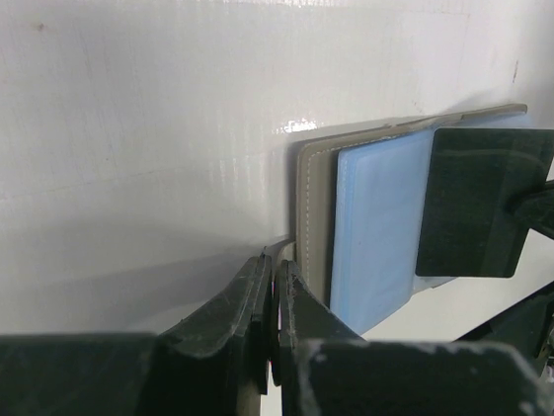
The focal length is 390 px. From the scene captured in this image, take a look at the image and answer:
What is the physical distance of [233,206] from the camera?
0.141 m

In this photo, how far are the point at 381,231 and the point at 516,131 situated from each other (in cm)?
7.5

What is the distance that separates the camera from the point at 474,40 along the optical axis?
177 millimetres

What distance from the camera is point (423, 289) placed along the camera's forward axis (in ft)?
0.739

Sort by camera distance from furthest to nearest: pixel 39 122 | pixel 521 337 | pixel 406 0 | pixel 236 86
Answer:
pixel 521 337 > pixel 406 0 > pixel 236 86 > pixel 39 122

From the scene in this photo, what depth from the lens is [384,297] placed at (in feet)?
0.618

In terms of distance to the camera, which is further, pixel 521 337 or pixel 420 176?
pixel 521 337

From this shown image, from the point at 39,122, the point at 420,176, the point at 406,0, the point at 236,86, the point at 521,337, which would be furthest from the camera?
the point at 521,337

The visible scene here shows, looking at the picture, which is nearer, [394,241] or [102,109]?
[102,109]

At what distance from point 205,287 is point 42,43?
3.60 inches

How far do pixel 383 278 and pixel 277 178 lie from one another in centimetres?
7.6

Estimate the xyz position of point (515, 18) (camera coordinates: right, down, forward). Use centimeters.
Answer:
(11.7, -9.3, 18.8)

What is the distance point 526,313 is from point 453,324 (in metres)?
0.126

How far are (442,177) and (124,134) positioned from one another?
0.139 metres

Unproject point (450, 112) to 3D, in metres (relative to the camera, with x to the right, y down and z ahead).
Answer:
(0.085, -0.047, 0.186)

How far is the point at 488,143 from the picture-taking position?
171mm

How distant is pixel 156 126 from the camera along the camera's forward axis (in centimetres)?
11.8

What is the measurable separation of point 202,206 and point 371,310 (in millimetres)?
100

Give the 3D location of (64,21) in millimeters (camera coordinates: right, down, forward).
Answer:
(-53, -46, 98)

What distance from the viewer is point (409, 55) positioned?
160 mm

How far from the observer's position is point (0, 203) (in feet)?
0.341

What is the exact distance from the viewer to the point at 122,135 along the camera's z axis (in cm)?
11.4

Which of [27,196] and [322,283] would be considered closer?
[27,196]
